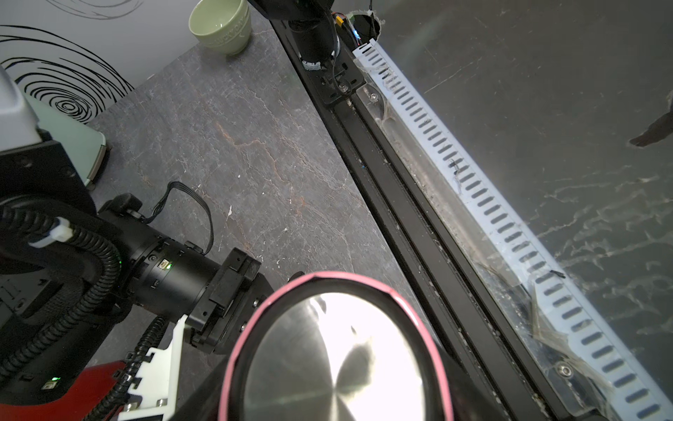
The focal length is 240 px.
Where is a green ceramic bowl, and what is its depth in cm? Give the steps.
Location: (228, 32)
Edge pixels: (189, 27), (251, 27)
Apparent size = 251 - 189 = 62 px
True size ≈ 11.5 cm
Distance = focal length * true size / apparent size = 240 * 11.5 / 62 = 44.5 cm
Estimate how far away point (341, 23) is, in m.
0.406
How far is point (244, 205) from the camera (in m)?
0.363
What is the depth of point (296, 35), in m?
0.353
